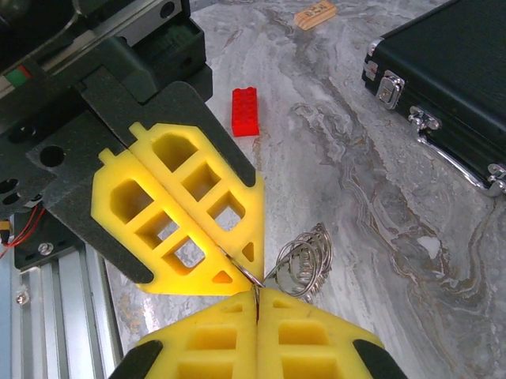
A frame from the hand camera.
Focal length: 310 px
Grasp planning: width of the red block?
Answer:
3.0 cm
